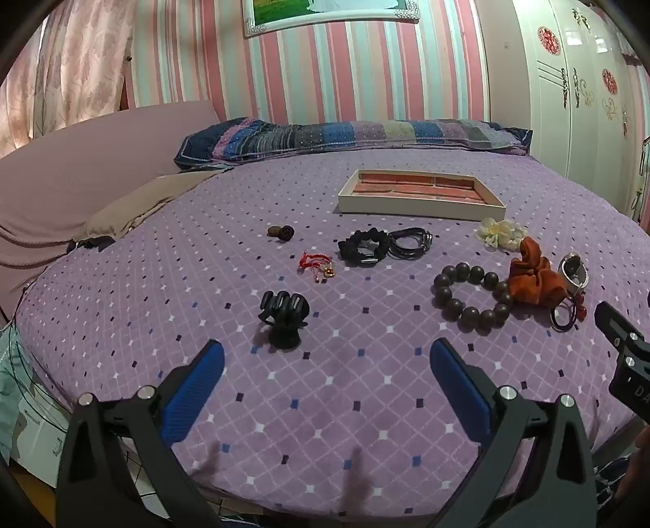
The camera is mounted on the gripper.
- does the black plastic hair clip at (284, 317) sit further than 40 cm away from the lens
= No.
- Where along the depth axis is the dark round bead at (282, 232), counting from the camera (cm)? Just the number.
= 39.0
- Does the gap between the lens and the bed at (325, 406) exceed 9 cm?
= Yes.
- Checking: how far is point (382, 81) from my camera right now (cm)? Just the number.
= 148.1
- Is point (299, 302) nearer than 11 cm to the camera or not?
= No.
